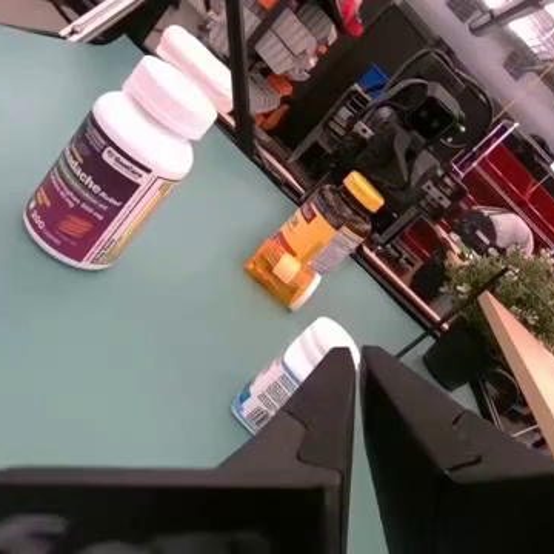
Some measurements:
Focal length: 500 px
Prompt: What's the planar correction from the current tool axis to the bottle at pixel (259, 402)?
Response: 0.041 m left; 0.131 m down.

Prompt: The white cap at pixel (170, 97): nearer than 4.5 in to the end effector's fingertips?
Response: No.

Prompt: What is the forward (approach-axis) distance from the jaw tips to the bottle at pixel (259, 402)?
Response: 0.175 m.

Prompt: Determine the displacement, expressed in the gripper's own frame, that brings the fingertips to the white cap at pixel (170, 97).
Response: 0.088 m left; 0.053 m up; 0.200 m forward.

